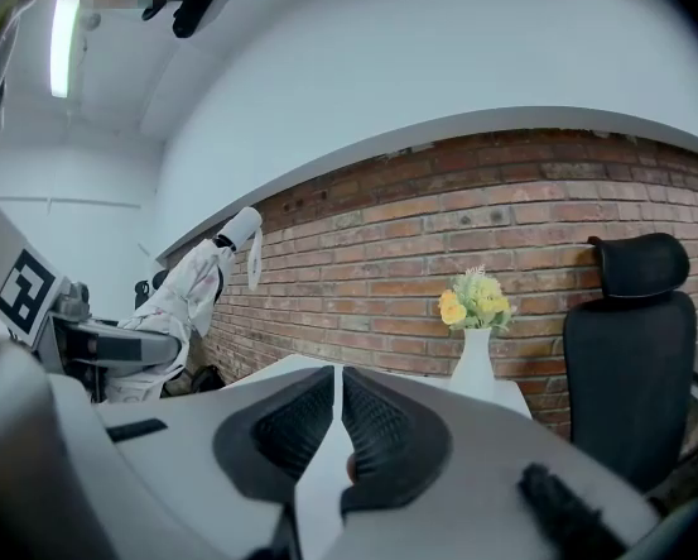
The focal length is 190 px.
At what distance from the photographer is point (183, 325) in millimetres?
147

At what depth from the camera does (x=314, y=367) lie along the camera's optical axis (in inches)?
26.38

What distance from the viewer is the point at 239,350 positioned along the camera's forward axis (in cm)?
102.7

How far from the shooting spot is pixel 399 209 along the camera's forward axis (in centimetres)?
55.4

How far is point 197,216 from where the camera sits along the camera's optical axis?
941mm

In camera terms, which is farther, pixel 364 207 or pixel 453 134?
pixel 364 207

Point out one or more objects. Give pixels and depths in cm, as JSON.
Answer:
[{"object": "white vase", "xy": [475, 363], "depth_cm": 35.2}]

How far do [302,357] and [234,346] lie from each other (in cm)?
61.3

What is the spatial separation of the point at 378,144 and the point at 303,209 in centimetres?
38.3

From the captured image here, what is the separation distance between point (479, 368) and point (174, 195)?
225.7cm

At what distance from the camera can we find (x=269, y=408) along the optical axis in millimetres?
61

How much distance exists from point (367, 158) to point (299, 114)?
29.6 cm

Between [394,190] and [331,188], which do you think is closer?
[394,190]

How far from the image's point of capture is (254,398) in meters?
0.068

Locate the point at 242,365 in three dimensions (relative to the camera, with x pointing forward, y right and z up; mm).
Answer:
(1021, -643, -534)

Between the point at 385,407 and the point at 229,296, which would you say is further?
the point at 229,296

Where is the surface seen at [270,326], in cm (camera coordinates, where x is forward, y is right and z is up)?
(85.7, -37.2, -22.6)

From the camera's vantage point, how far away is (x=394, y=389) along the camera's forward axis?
0.272 ft
